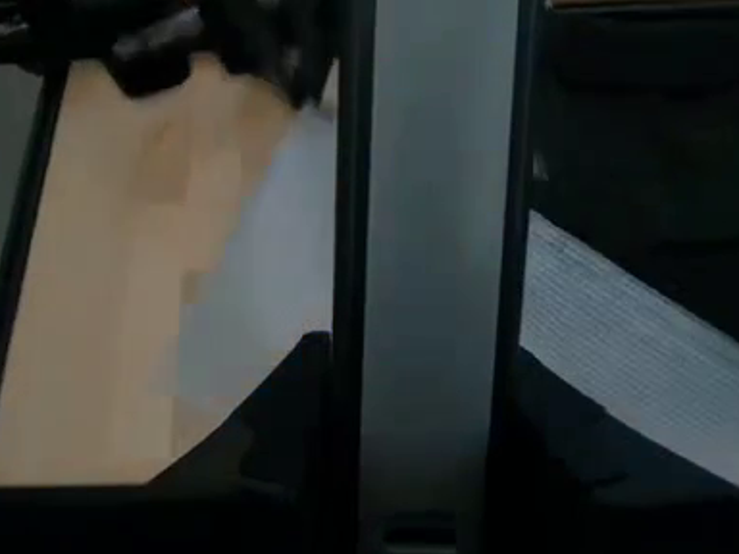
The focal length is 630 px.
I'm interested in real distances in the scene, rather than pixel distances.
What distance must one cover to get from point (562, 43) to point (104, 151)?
0.383m

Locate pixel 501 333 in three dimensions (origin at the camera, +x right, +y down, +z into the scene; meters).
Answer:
(0.015, 0.006, 0.072)

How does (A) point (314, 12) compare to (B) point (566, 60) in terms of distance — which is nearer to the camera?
(A) point (314, 12)

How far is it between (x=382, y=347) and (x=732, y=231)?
428 mm

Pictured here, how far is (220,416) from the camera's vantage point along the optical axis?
408mm

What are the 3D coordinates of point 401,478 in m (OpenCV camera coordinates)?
(0.004, 0.023, 0.073)

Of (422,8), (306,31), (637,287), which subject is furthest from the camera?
(637,287)

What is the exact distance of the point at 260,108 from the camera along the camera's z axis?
1.737 ft

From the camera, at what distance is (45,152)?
0.504 meters

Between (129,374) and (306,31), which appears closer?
(306,31)

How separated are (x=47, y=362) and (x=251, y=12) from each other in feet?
0.935

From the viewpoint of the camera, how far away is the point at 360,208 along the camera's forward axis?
0.222 feet

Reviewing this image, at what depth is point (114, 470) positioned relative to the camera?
392 millimetres

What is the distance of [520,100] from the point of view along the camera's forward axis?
6.6 centimetres

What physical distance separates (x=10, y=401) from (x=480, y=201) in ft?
1.428

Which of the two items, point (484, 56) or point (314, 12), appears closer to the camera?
point (484, 56)

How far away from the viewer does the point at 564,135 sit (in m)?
0.472

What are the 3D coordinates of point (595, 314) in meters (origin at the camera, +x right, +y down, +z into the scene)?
(0.143, 0.023, 0.405)

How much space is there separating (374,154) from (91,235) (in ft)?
1.503

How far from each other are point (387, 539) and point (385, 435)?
0.013m

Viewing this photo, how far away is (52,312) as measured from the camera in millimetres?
440

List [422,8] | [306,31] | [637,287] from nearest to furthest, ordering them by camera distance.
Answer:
[422,8] → [306,31] → [637,287]

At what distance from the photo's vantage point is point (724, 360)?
0.395 meters
